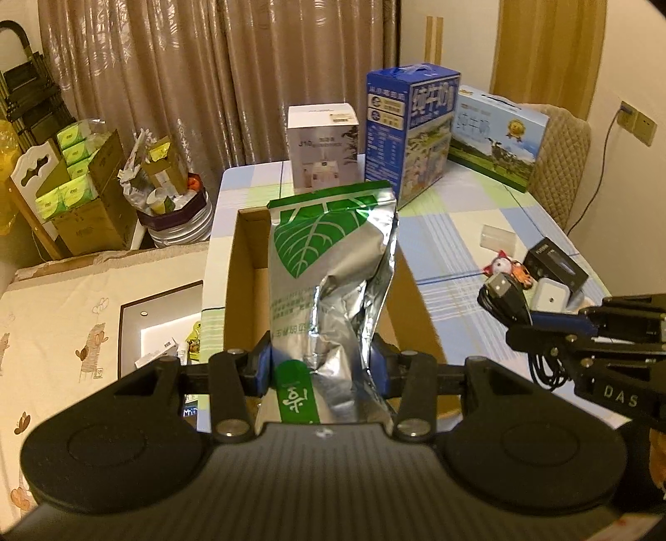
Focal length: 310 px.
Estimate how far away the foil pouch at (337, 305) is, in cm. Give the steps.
Physical size ≈ 5.2 cm
Opposite edges: (270, 305), (383, 305)
Apparent size = 383 − 270 = 113 px
Depth = focal length × physical size ÷ apparent size = 310 × 5.2 ÷ 113 = 14.3 cm
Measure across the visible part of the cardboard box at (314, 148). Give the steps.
Physical size ≈ 13.2 cm
Opposite edges: (289, 150), (357, 145)
Apparent size = √((357 − 289)² + (150 − 145)²) = 68 px
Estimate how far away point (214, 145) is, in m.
1.58
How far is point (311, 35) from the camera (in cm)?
121.2
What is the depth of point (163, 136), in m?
1.46
